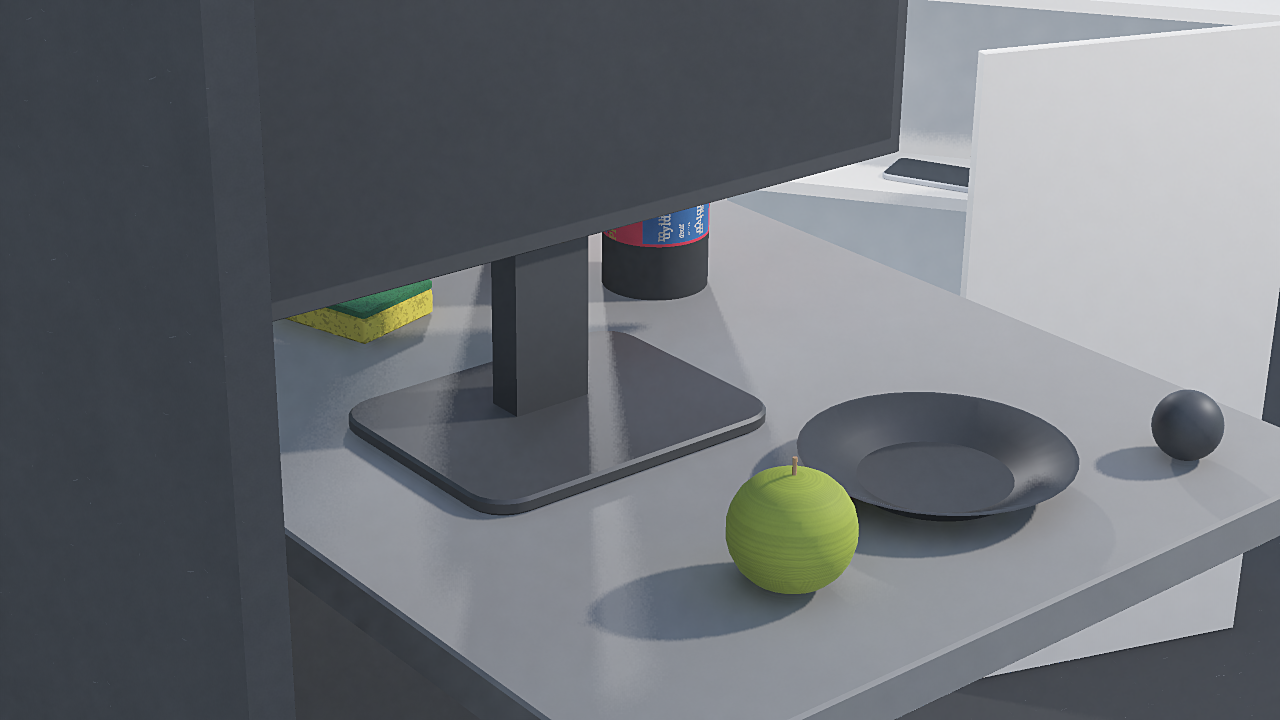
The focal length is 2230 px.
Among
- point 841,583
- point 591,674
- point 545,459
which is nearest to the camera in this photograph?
point 591,674

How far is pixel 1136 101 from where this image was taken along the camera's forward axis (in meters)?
2.57

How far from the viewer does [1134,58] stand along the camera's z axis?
8.357 ft

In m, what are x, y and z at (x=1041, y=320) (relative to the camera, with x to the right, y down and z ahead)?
(0.475, -0.047, 2.643)

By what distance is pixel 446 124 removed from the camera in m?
1.25

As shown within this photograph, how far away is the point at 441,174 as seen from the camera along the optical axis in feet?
4.12

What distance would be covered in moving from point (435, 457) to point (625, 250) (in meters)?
0.30

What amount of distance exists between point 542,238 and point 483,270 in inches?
11.82

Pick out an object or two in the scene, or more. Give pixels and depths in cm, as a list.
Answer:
- monitor (524, 185): 129.7 cm

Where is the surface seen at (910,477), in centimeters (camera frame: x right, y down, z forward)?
(15.9, 6.9, 131.0)

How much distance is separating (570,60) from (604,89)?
33 millimetres

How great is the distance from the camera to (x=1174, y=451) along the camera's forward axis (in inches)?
52.33

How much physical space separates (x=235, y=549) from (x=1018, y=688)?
2.11 meters

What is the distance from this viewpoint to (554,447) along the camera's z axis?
1.33 metres

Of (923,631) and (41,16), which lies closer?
(41,16)

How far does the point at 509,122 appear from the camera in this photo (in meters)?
1.27

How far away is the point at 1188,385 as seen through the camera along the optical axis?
2.76m

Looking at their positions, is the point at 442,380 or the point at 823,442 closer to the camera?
the point at 823,442
